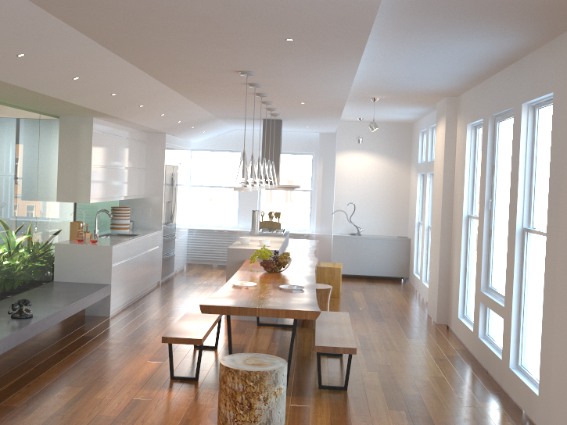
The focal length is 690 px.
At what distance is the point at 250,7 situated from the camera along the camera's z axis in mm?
3522

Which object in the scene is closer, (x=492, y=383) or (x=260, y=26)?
(x=260, y=26)

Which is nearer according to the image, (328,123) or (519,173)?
(519,173)

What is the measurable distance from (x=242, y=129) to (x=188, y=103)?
171 inches

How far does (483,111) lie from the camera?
22.6 ft

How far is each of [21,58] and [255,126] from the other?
731 centimetres

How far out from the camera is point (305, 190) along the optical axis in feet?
42.3

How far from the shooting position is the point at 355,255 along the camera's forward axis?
1186 centimetres

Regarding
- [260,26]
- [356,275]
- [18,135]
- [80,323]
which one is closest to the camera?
[260,26]

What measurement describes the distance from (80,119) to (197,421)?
4342 mm

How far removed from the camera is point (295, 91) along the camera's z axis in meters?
6.87

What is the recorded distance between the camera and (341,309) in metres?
8.99

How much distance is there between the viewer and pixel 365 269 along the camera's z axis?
1186 cm

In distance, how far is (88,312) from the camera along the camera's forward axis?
26.0ft

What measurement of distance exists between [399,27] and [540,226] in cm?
194

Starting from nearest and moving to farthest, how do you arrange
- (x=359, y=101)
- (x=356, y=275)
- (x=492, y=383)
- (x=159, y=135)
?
(x=492, y=383) → (x=359, y=101) → (x=159, y=135) → (x=356, y=275)

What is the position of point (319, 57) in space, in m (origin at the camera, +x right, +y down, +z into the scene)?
(0.25, -1.10, 4.89)

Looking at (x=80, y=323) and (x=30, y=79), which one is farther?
(x=80, y=323)

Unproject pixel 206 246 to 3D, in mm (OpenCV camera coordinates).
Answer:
(-1422, 629, 12851)

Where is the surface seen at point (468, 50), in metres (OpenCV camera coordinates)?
(1.43, -1.26, 5.37)

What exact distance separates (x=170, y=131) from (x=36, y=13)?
21.1 feet

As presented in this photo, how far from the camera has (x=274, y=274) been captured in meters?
6.87

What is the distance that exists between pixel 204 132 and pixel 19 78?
6691 millimetres
